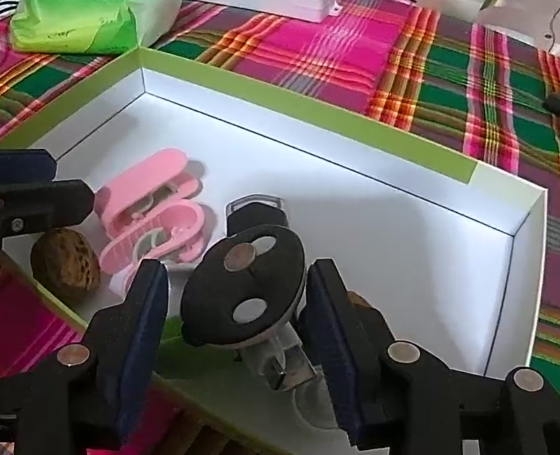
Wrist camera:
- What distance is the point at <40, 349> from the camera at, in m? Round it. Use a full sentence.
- Seen from the camera, the point at <40, 349> lies at a depth of 0.15 m.
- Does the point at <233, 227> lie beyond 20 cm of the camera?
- No
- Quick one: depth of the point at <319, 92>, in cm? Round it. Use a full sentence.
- The distance from the camera to the point at <319, 92> is 28 cm.
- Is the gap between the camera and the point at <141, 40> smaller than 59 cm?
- Yes
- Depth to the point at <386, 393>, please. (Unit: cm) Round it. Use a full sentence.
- From the viewpoint of this photo, the point at <386, 393> is 8 cm away.
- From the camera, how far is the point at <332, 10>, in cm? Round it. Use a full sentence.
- The point at <332, 10> is at a depth of 36 cm.
